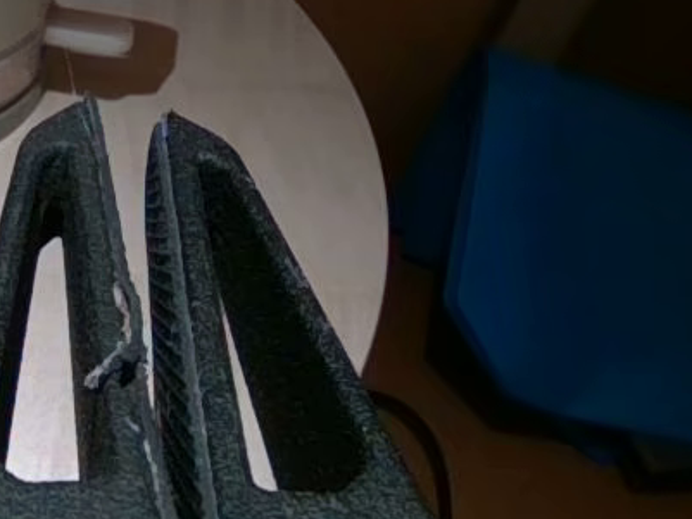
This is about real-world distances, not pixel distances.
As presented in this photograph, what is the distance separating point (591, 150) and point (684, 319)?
0.13 meters

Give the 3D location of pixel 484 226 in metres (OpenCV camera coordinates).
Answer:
(0.086, -0.024, 0.798)

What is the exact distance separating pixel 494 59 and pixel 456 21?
114 millimetres

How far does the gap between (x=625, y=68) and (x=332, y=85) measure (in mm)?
457

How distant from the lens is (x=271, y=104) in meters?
0.52

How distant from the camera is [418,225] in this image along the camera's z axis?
2.864 feet

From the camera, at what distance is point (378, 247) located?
46.8cm

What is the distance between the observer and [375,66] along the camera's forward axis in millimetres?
941

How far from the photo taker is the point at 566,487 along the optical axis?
0.81m

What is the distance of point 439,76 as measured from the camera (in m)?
0.96

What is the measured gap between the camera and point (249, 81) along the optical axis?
52.9cm

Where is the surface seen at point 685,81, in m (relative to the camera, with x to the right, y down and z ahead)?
(0.253, -0.141, 0.947)

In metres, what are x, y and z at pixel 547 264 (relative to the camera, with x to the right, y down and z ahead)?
(0.128, 0.002, 0.809)

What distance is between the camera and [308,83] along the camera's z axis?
0.54 metres

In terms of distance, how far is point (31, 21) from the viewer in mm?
434
